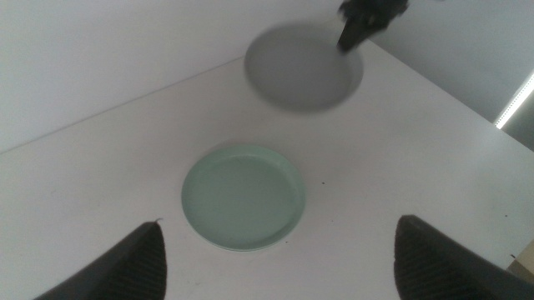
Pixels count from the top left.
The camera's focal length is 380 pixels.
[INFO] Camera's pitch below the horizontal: 51 deg
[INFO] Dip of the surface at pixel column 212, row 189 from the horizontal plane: 1 deg
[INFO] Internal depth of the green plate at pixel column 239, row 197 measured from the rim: 0.012m
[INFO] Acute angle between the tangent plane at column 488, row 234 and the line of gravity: 90 deg
